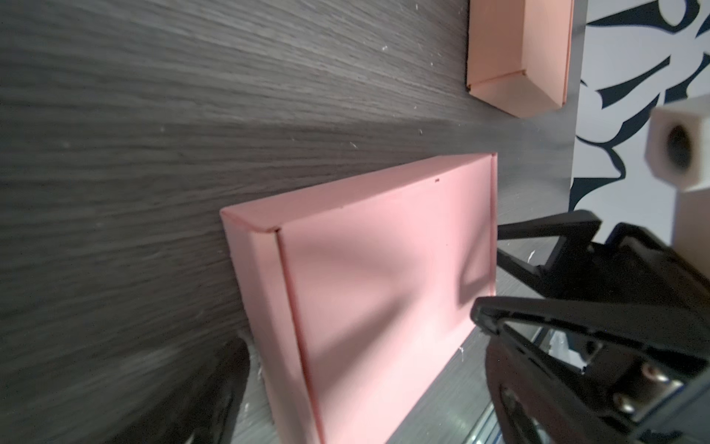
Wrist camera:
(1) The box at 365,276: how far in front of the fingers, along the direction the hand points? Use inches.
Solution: 0.3 inches
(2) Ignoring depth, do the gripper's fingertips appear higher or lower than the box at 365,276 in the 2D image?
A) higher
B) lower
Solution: B
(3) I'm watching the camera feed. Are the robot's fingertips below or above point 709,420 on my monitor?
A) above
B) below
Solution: A
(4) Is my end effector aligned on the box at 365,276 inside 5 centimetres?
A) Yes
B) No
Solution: A
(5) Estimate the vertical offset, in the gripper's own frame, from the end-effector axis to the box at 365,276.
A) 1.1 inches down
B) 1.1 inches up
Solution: B
